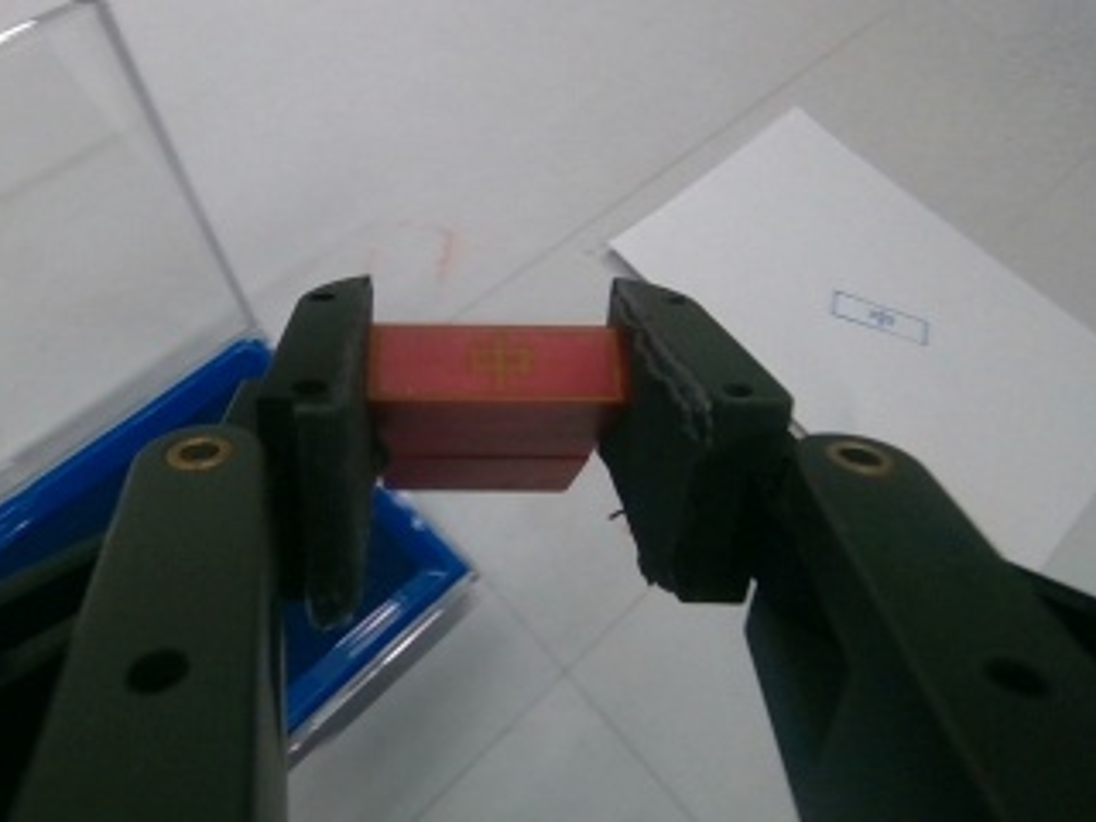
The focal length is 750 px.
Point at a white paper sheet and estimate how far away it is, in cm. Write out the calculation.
Location: (926, 354)
Edge pixels: (694, 187), (1095, 491)
Size in pixels = √((1095 - 694)² + (491 - 187)²) = 503 px
Actual size ≈ 14.8 cm
Distance from the camera = focal length · actual size / size in pixels = 750 · 14.8 / 503 = 22.1 cm
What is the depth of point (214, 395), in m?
0.186
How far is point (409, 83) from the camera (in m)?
0.260
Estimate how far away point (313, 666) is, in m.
0.161
